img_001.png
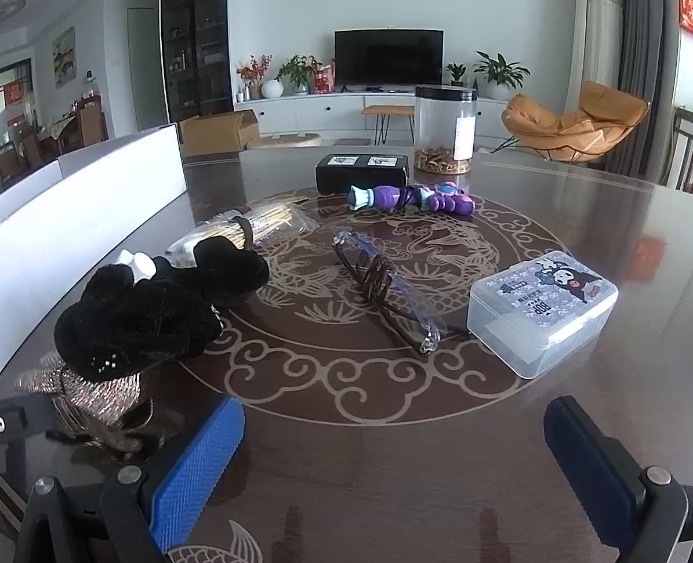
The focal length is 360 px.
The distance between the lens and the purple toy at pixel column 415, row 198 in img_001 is 34.7 centimeters.
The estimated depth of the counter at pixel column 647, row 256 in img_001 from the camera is 27.2 centimeters.
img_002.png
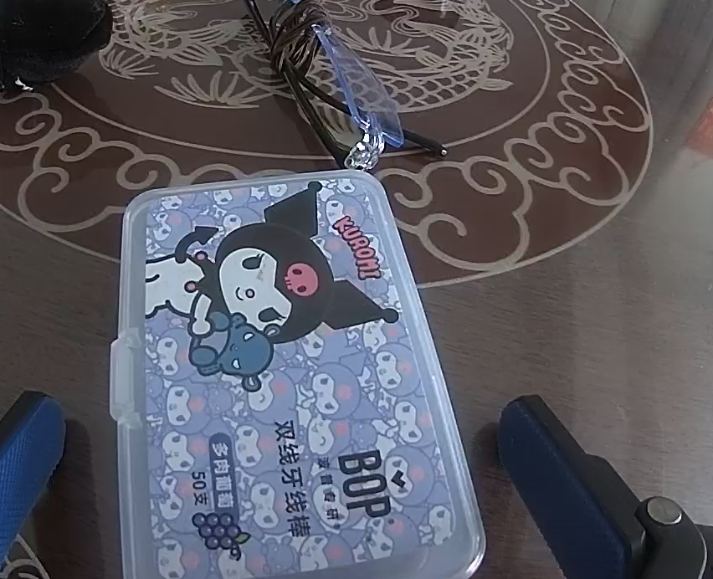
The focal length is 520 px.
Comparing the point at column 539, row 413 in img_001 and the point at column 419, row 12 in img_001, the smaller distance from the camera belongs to the point at column 539, row 413 in img_001.
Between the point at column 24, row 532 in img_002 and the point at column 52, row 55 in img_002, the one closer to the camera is the point at column 24, row 532 in img_002.
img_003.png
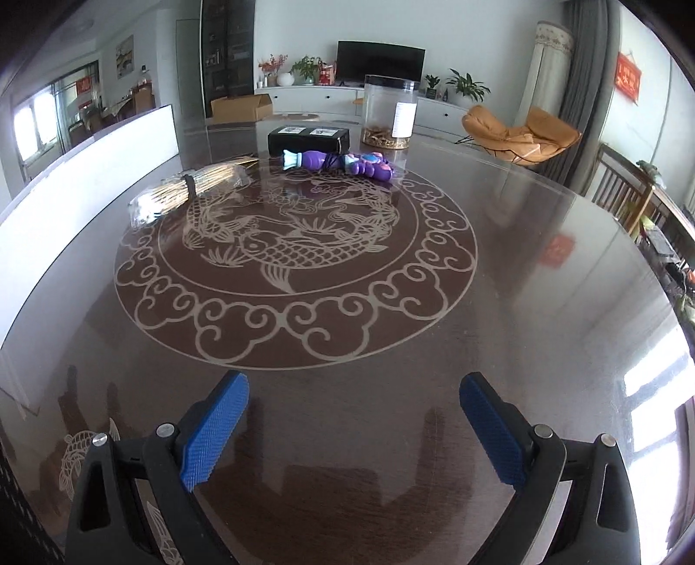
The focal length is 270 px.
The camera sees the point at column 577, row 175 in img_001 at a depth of 47.6 centimeters.
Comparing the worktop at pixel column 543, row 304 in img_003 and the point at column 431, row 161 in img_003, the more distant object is the point at column 431, row 161 in img_003.
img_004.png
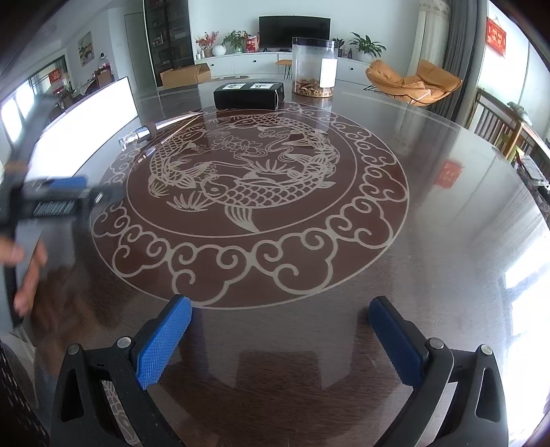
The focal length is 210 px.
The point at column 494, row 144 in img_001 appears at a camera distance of 251.2 centimeters.
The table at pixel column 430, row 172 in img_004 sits 20.0 centimeters from the camera.
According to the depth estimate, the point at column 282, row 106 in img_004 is 29.0 centimeters from the camera.
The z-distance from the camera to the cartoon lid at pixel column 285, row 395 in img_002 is 8.7 centimeters.
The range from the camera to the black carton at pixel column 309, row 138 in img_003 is 30.0 centimeters.
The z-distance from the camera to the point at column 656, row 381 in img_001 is 15.4 centimeters.
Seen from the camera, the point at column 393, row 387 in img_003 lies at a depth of 13.3 centimeters.
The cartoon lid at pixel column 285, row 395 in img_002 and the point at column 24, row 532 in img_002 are 7.4 centimeters apart.
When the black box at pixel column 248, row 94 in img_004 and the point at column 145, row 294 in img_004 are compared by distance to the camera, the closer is the point at column 145, row 294 in img_004.
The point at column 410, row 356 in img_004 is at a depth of 6.1 centimeters.
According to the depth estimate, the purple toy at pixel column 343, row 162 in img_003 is 27.4 centimeters from the camera.
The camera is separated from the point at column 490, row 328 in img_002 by 13.9 centimeters.
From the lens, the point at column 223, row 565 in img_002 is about 7.2 centimeters away.
